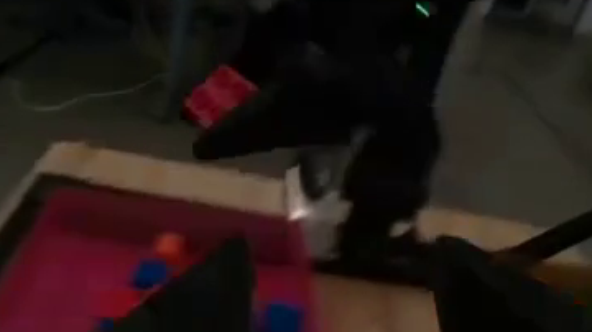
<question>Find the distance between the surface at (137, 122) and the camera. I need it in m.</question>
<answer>2.635</answer>
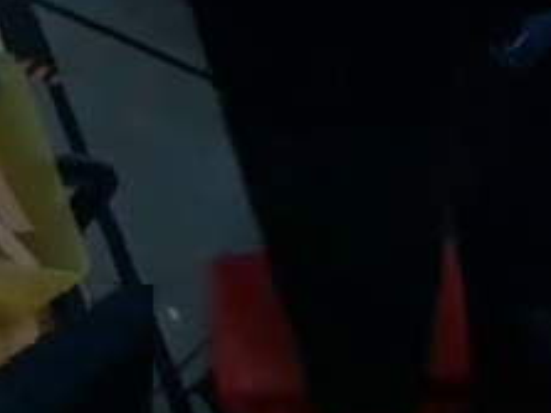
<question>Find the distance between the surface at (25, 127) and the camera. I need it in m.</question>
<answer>0.659</answer>
